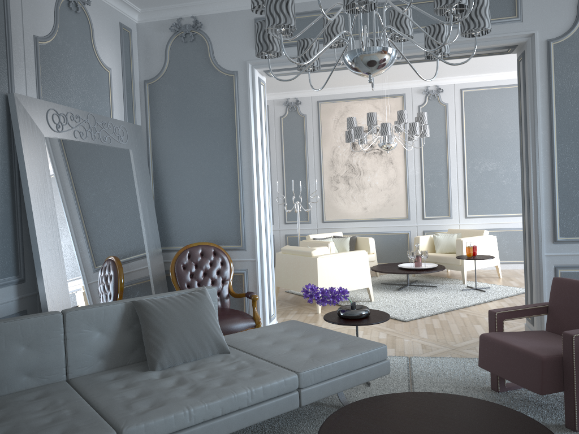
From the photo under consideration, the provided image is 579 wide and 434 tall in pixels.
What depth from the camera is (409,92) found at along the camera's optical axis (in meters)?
7.27

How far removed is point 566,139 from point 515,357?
5.96 ft

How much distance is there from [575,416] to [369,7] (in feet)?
6.68

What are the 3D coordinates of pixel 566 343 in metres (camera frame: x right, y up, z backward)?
(1.29, -0.63, -2.33)

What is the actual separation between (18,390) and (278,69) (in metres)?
2.88

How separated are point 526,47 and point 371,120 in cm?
215

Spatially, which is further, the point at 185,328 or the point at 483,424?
the point at 185,328

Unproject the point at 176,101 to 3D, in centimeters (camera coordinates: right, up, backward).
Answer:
(-94, 88, -414)

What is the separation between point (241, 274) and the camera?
4.06 metres

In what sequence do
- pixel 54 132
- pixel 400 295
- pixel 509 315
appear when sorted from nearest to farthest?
pixel 509 315
pixel 54 132
pixel 400 295

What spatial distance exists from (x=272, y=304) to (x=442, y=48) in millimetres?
2608

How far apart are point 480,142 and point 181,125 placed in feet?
15.3

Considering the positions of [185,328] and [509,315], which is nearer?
[185,328]

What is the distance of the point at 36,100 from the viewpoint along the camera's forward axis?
2903mm

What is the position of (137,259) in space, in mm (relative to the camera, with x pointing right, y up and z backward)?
(-1137, -384, -3742)

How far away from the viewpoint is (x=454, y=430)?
191 cm

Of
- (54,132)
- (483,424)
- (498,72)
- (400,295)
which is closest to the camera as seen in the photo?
(483,424)

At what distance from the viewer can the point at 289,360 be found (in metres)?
2.41

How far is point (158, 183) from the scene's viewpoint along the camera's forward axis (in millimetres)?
4198

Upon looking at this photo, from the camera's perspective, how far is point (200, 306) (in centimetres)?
256

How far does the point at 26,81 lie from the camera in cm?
291

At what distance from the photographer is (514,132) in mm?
6985
